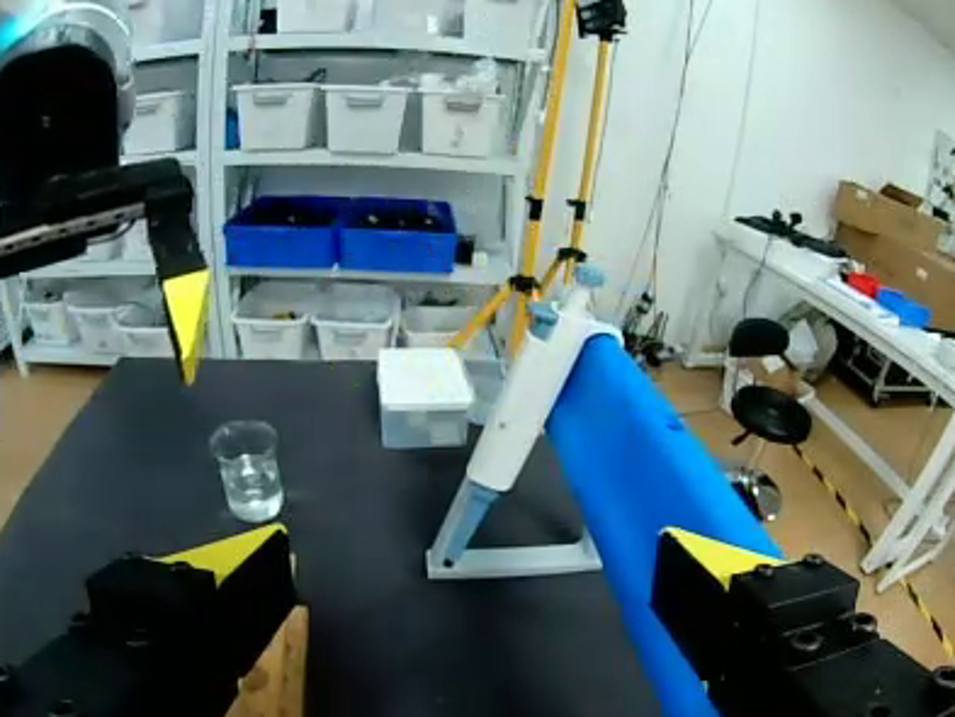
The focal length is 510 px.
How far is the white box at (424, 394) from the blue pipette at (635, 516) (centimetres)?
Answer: Estimated: 40.5 cm.
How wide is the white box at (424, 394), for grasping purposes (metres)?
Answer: It's about 0.108 m across.
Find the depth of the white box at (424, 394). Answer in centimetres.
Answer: Approximately 58.4 cm.
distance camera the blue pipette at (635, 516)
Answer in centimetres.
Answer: It's 20.0 cm away.
